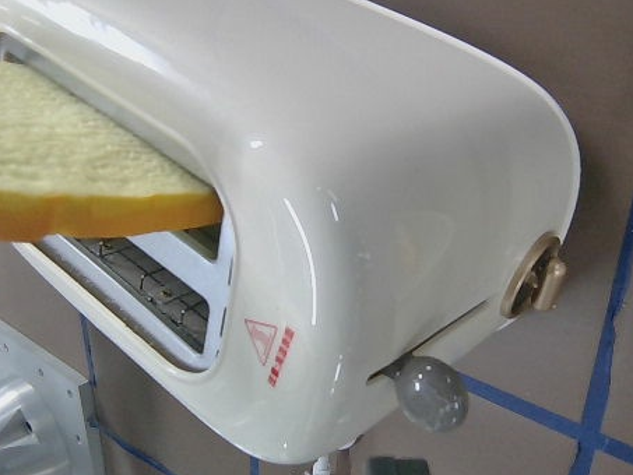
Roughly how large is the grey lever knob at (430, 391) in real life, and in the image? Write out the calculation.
True size ≈ 2.3 cm
Endpoints: (417, 357), (446, 431)
Apparent size = √((446 − 417)² + (431 − 357)²) = 79 px
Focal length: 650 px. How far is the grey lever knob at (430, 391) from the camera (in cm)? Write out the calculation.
Depth = focal length × true size ÷ apparent size = 650 × 2.3 ÷ 79 = 18.9 cm
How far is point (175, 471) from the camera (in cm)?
62.1
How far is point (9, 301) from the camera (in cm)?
75.4
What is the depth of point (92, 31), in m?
0.21
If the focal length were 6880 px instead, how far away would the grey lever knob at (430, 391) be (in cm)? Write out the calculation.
Depth = focal length × true size ÷ apparent size = 6880 × 2.3 ÷ 79 = 200.3 cm
